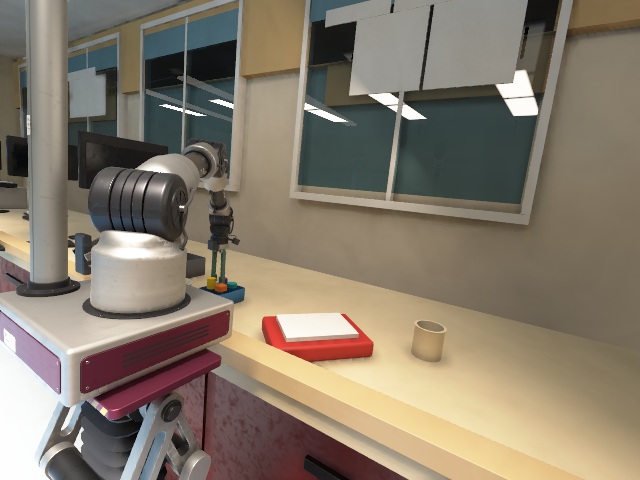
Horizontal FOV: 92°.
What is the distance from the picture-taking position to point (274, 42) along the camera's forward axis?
7.516 feet

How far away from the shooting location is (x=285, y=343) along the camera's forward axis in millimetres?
844

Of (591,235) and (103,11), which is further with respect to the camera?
(103,11)

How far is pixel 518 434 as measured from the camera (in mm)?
657

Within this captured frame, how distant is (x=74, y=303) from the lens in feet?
1.711

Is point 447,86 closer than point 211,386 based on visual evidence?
No

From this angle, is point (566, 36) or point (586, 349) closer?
point (586, 349)

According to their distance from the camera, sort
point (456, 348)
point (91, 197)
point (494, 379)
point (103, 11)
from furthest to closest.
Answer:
point (103, 11) → point (456, 348) → point (494, 379) → point (91, 197)

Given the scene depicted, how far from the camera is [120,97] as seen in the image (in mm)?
3383

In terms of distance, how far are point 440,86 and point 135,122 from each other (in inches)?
126.26

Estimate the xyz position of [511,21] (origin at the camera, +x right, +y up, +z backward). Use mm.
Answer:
(955, 1089, -1542)

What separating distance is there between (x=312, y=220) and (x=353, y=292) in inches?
36.34

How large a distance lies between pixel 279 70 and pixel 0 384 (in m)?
2.745

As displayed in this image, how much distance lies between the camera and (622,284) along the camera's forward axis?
1462mm

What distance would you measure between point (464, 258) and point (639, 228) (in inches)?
29.51

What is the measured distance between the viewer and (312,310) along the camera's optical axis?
123.5 cm

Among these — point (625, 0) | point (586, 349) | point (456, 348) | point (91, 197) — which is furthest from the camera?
point (625, 0)

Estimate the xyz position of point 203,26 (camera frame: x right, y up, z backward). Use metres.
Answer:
(-0.997, 1.828, -2.648)

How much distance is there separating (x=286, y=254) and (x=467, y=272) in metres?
1.313

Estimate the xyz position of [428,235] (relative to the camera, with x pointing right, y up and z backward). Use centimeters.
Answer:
(66.6, 2.8, -189.9)

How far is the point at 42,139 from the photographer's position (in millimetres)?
513

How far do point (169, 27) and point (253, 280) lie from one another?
277.2cm

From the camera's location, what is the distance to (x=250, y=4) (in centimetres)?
237.8
